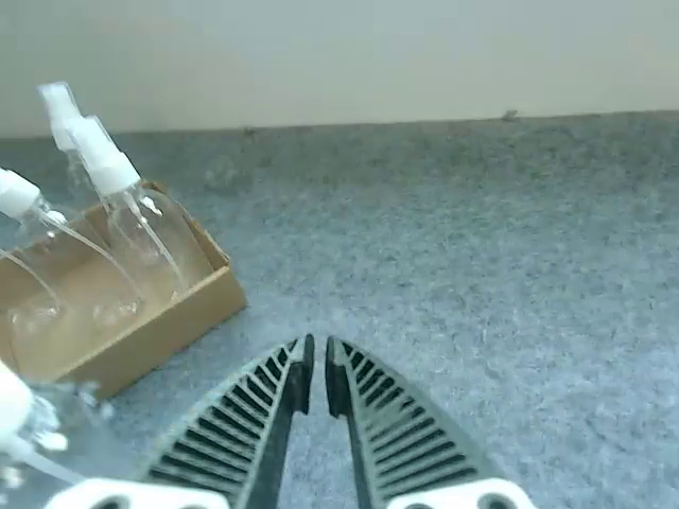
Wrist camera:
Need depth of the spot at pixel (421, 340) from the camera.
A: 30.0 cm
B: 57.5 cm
A: 30.0 cm
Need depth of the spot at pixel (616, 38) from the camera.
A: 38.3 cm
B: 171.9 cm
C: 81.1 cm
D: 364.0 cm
A: 38.3 cm
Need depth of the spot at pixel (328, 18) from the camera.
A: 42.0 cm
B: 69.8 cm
A: 42.0 cm
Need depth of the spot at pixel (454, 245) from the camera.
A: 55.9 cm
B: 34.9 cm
B: 34.9 cm
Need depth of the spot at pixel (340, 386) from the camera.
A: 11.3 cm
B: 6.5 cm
A: 11.3 cm
